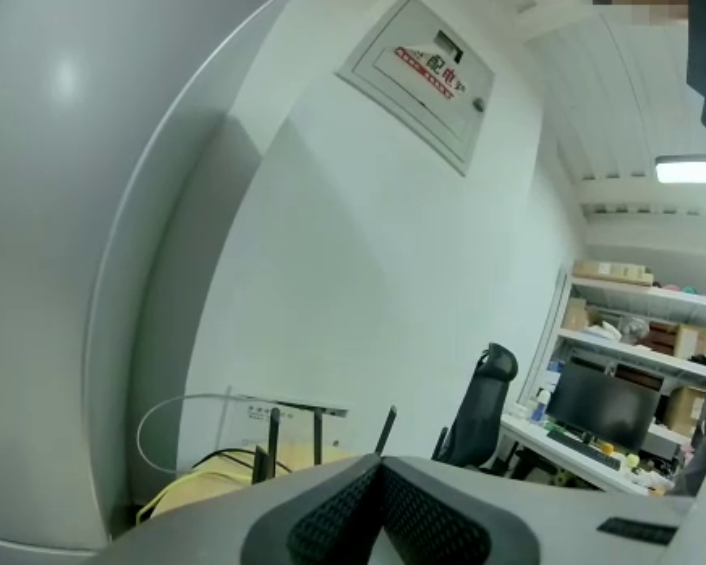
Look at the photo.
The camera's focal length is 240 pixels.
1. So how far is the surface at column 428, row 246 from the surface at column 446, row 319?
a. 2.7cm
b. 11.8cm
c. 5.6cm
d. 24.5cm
d. 24.5cm
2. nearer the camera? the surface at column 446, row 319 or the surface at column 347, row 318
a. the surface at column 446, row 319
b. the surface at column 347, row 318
b. the surface at column 347, row 318
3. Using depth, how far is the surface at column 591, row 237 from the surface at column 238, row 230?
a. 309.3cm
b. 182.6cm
a. 309.3cm
